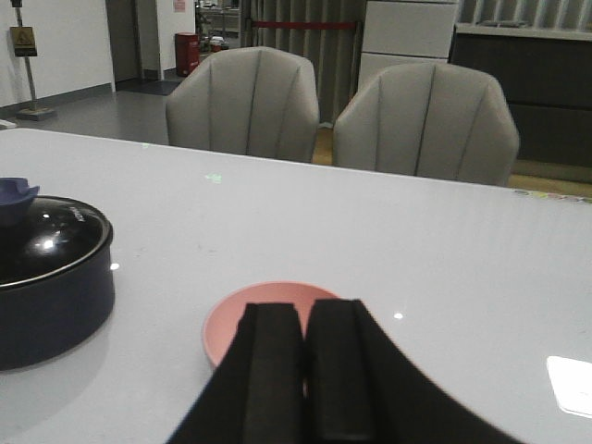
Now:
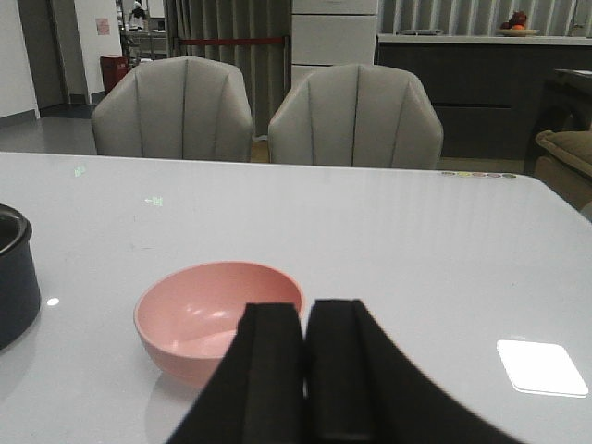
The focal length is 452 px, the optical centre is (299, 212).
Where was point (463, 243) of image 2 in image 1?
[534, 278]
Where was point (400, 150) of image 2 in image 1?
[471, 156]
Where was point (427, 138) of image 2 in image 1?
[502, 146]
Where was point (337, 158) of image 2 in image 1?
[401, 160]
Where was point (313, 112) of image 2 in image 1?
[381, 111]
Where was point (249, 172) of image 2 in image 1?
[313, 175]
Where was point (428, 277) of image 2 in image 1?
[493, 315]
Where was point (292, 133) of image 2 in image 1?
[358, 132]
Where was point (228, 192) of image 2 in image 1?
[291, 196]
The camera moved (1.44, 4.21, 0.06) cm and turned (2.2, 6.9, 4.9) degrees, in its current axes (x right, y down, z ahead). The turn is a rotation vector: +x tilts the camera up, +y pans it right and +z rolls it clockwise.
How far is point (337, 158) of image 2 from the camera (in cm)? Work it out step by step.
Same point in image 1: (401, 160)
Lens distortion: small
Corrected for the turn = (401, 160) rotated by (-2.2, -6.9, -4.9) degrees = (341, 172)
Parallax in y = 172 - 158 = 14 px
Pixels from centre = 172 - 212 = -40 px
Depth = (focal length * move down - pixels from centre * move ahead) / parallax = (452 * 4.21 - (-40) * 0.06) / 14 = (1902.92 - (-2.4)) / 14 = 1905.32 / 14 = 136.1 cm
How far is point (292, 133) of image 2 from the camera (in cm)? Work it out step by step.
Same point in image 1: (358, 132)
Lens distortion: small
Corrected for the turn = (358, 132) rotated by (-2.2, -6.9, -4.9) degrees = (297, 148)
Parallax in y = 148 - 133 = 15 px
Pixels from centre = 148 - 212 = -64 px
Depth = (focal length * move down - pixels from centre * move ahead) / parallax = (452 * 4.21 - (-64) * 0.06) / 15 = (1902.92 - (-3.84)) / 15 = 1906.76 / 15 = 127.1 cm
